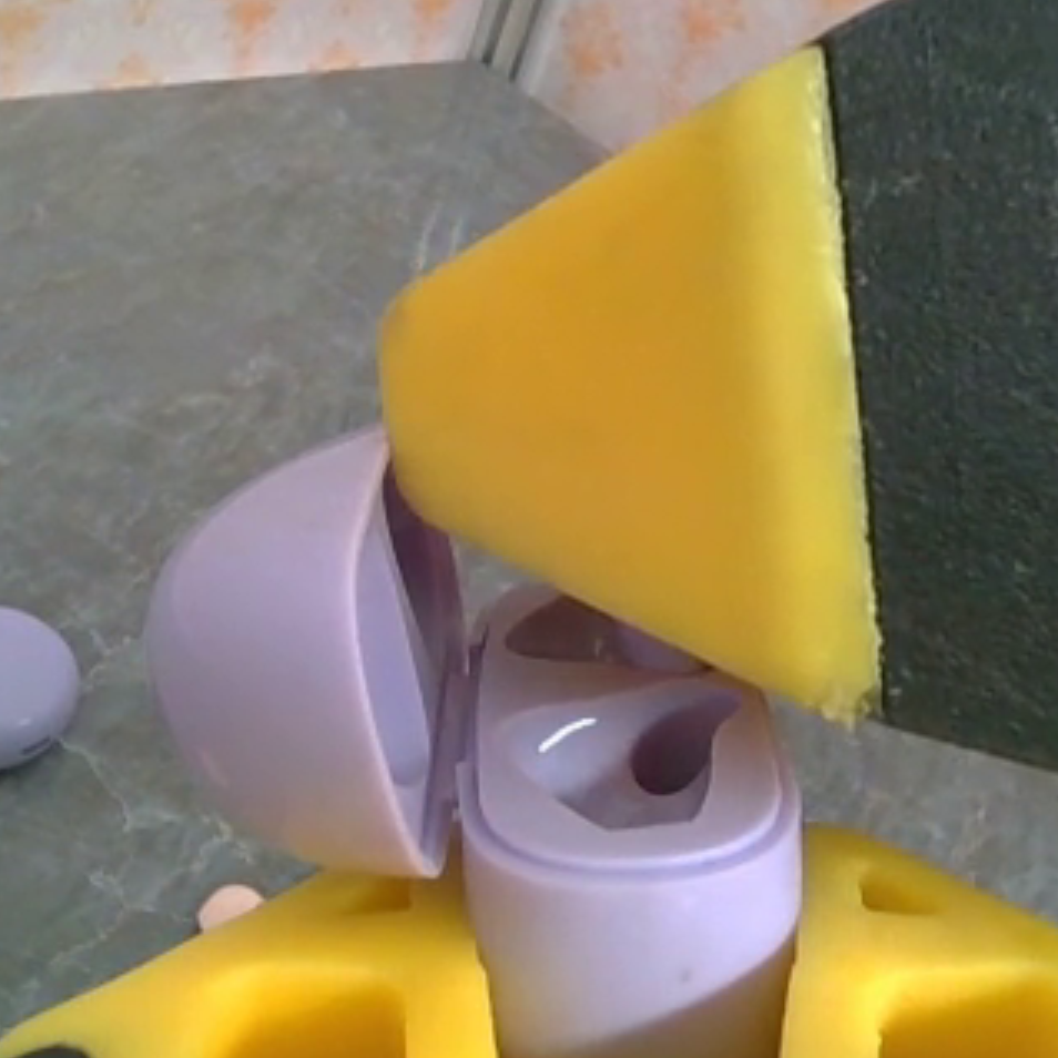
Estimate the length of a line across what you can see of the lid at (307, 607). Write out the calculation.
Physical size ~ 2.4 cm
Edges: (290, 849), (319, 448)
Size in pixels = sqrt((319 - 290)**2 + (849 - 448)**2) = 402 px
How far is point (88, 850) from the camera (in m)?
0.338
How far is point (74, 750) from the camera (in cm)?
35.9
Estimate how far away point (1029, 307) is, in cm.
6.5
